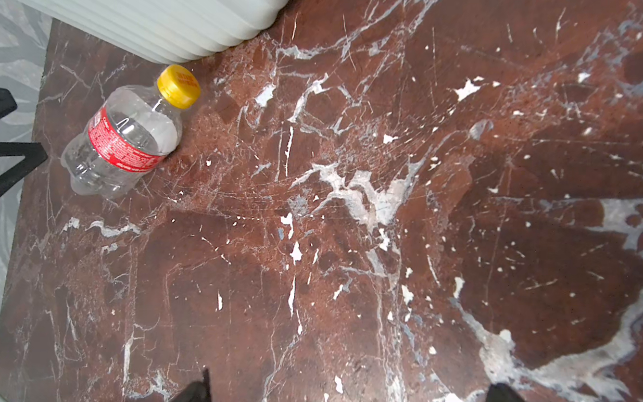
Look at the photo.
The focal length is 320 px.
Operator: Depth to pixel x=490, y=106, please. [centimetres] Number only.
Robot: 16.6
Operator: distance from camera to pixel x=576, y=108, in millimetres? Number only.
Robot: 144
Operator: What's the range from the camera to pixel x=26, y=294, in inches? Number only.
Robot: 19.4
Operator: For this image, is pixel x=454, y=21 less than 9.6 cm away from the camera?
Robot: No
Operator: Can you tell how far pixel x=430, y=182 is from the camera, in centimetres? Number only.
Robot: 17.9
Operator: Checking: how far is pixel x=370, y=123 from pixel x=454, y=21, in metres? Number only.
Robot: 0.071
